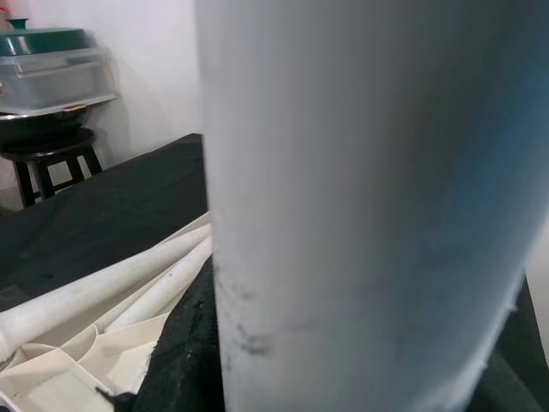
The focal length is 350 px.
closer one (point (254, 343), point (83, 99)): point (254, 343)
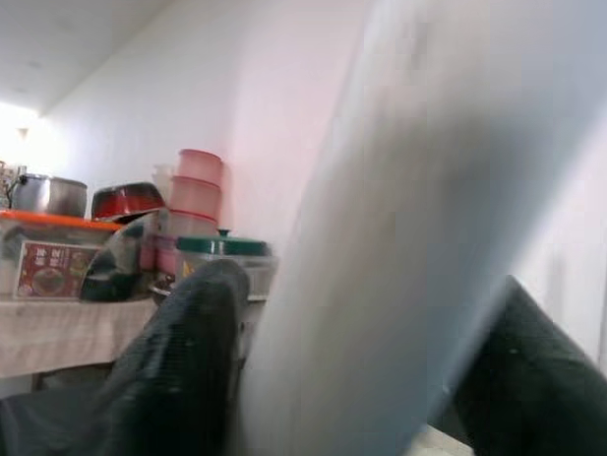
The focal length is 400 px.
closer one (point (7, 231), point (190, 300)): point (190, 300)
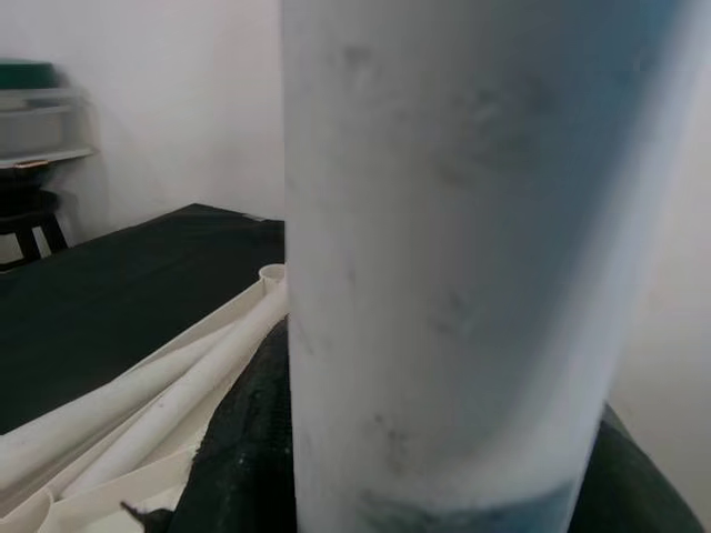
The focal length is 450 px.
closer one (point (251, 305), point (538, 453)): point (538, 453)
